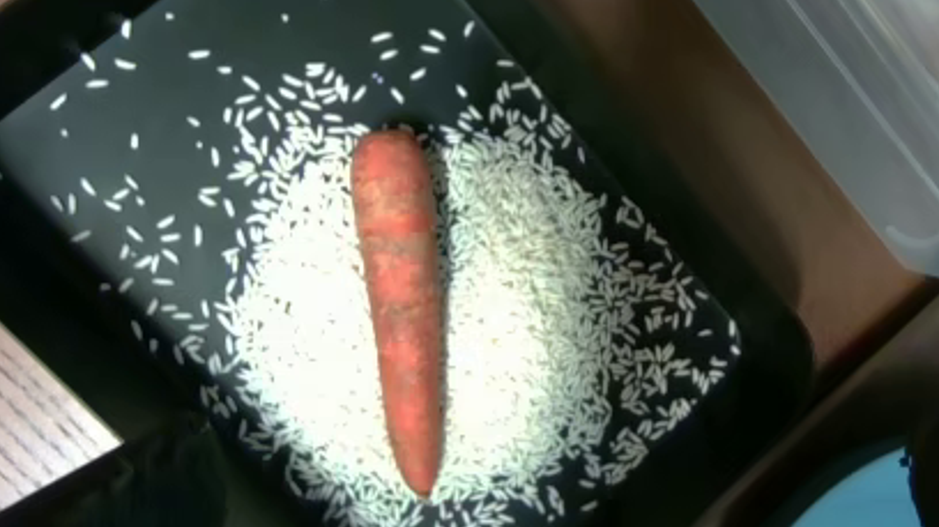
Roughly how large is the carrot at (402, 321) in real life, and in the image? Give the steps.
Real size ≈ 12.8 cm
Opposite edges: (388, 131), (415, 491)
Size in the image = √((415 − 388)² + (491 − 131)²) = 361 px
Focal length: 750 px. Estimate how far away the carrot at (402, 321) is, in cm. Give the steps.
Distance from the camera = focal length × real size / size in the image = 750 × 12.8 / 361 = 26.6 cm
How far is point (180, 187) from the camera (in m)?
0.26
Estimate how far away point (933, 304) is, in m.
0.33
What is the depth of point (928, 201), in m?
0.27
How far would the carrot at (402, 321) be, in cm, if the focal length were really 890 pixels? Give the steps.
Distance from the camera = focal length × real size / size in the image = 890 × 12.8 / 361 = 31.6 cm
